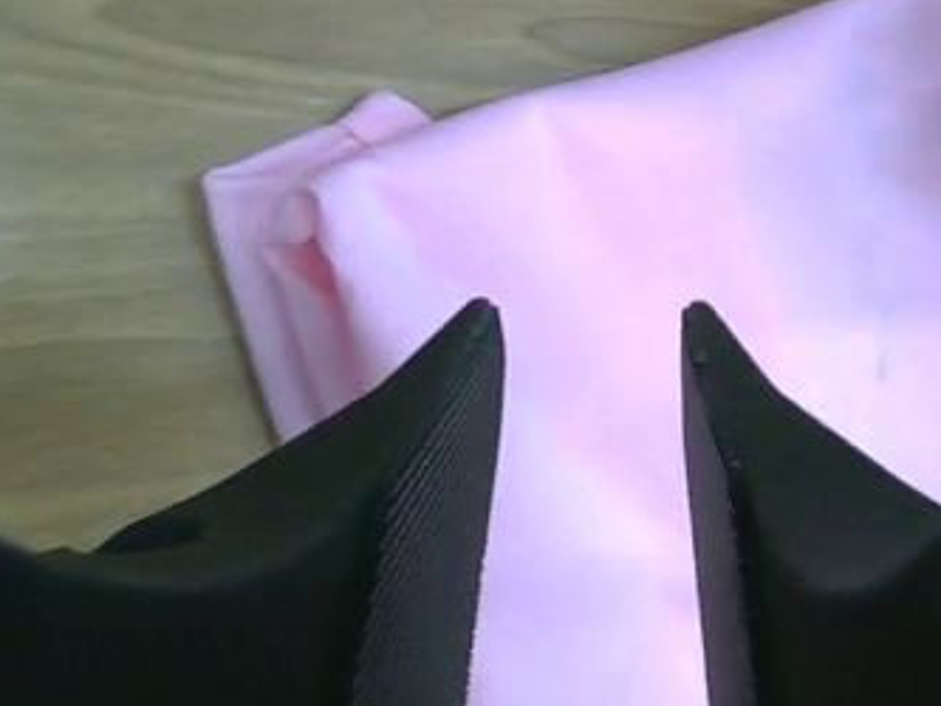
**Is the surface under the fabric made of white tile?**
No, it has a brown wood-grain look.

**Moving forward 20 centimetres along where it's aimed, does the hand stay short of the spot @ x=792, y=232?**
no

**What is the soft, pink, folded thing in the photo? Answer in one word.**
Fabric

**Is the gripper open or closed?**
The gripper is open, with a gap between its two fingers.

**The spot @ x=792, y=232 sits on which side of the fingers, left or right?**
right

